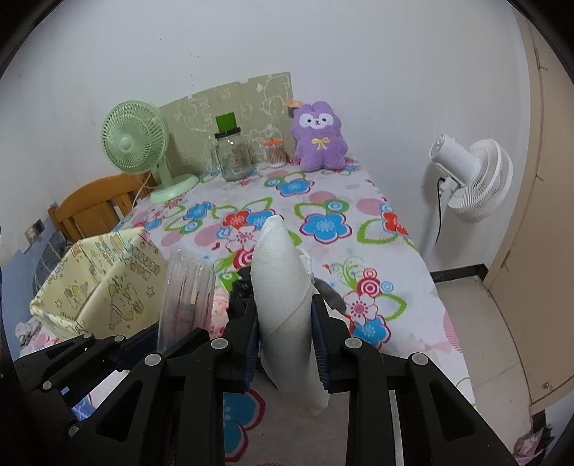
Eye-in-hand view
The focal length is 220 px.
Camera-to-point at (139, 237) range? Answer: 221 millimeters
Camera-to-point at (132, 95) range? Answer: 505 millimeters
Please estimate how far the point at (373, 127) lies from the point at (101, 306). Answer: 762 millimeters
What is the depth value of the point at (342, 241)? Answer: 308 millimeters
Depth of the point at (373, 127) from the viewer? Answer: 584 millimeters
